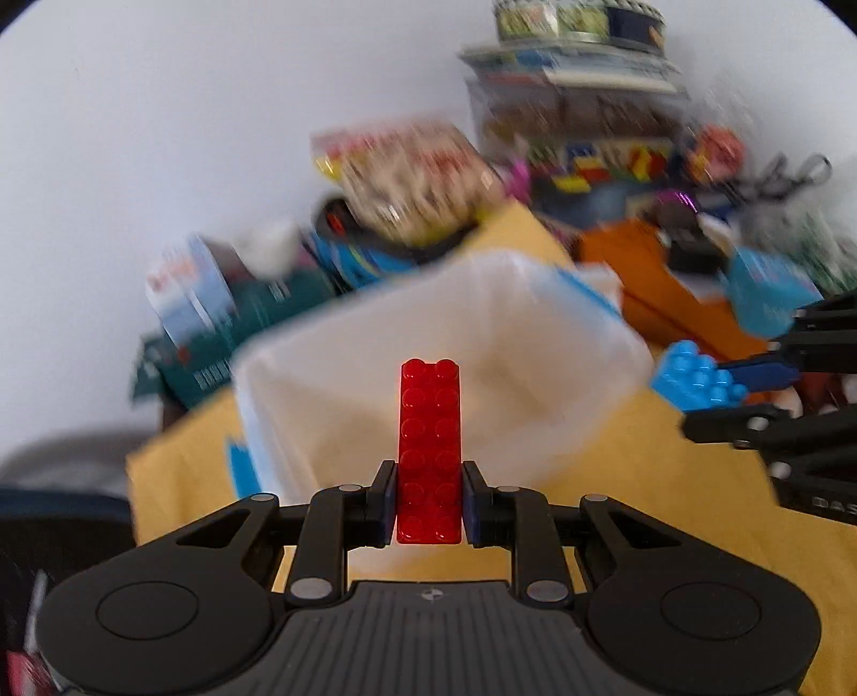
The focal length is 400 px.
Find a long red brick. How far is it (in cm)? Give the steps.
Pixel: (430, 429)
Edges: (398, 451), (461, 452)
Apparent size = sqrt((461 - 398)^2 + (452 - 451)^2) = 63 px
Physical size: about 2.3 cm
Distance = focal length * physical size / apparent size = 400 * 2.3 / 63 = 14.6 cm
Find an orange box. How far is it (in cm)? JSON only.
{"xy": [659, 289], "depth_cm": 41.8}
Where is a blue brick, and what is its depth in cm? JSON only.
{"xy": [697, 378], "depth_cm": 16.1}
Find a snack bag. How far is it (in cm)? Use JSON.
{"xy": [413, 177], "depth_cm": 49.5}
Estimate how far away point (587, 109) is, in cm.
45.3
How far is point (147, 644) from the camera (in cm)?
4.0
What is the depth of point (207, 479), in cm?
35.7
